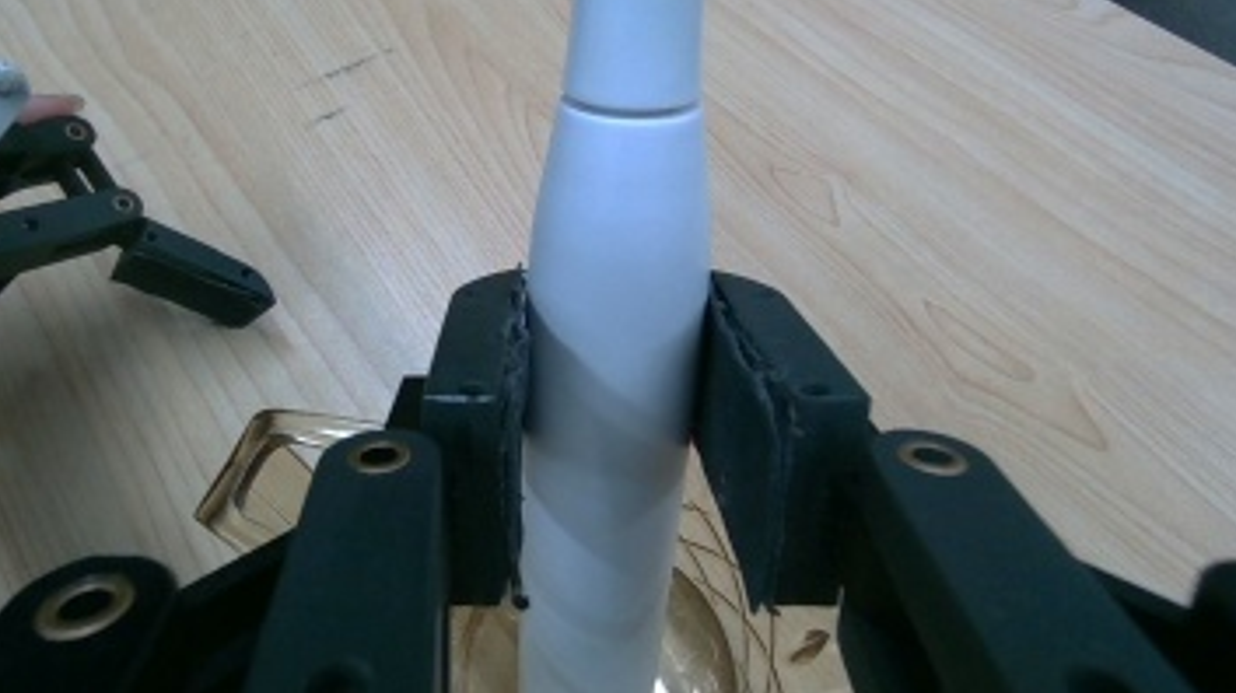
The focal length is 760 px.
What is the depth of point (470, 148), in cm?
27.5
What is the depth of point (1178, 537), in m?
0.20
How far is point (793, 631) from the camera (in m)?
0.19
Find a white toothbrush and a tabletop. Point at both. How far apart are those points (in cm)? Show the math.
White toothbrush: at (614, 271), depth ≈ 8.6 cm
Tabletop: at (929, 183), depth ≈ 26.6 cm
Gap across the image ≈ 13.1 cm
Depth gap = 26.6 - 8.6 = 18.0 cm
Total distance = sqrt(gap across the image^2 + depth gap^2) = sqrt(13.1^2 + 18.0^2) = 22.3 cm
